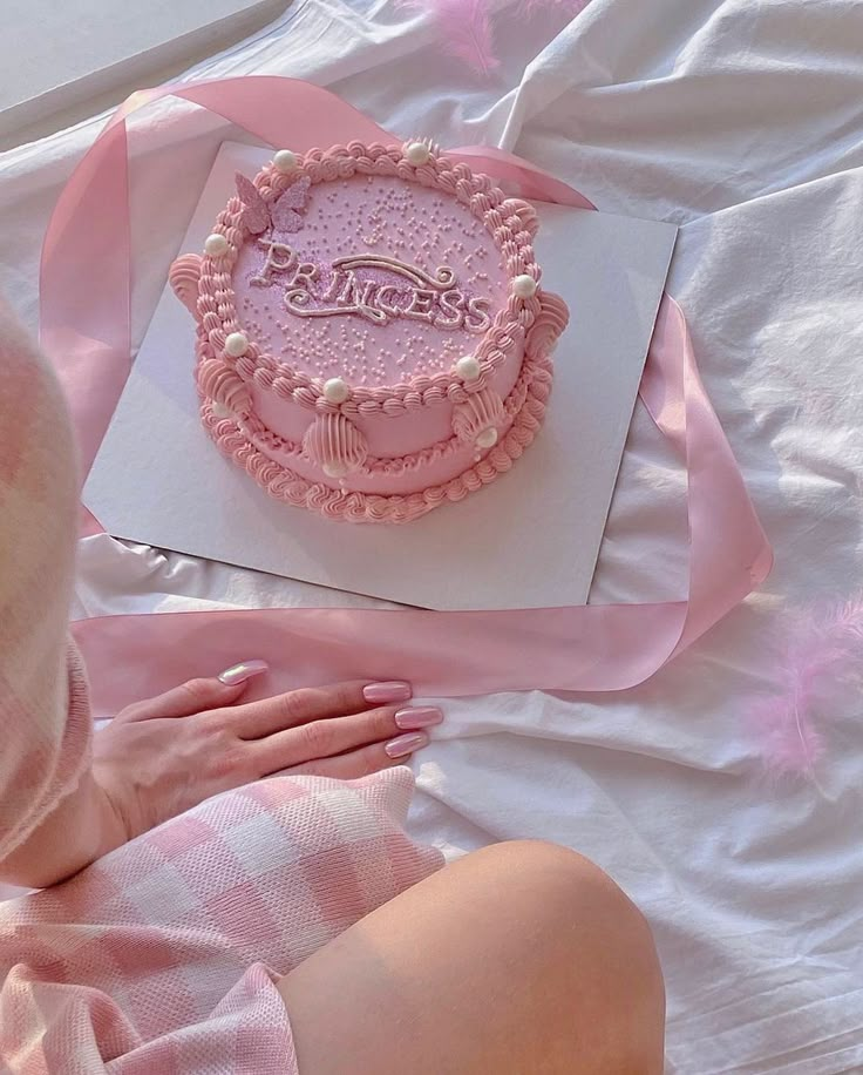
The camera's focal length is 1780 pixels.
- depth of the pink cake
[A] 10.6 inches
[B] 33.3 inches
[C] 59.0 inches
[D] 18.7 inches
- [B] 33.3 inches
- Does the white cake board at [446, 541] fit in 20 inches of space side to side?
[A] Yes
[B] No
- [A] Yes
- I'd like to know the width of the pink cake.
[A] 7.0 inches
[B] 13.6 inches
[C] 26.2 inches
[D] 50.7 inches
- [A] 7.0 inches
- What's the depth of the white cake board at [446, 541] in this frame?
[A] 35.0 inches
[B] 14.1 inches
[C] 22.2 inches
[D] 55.2 inches
- [A] 35.0 inches
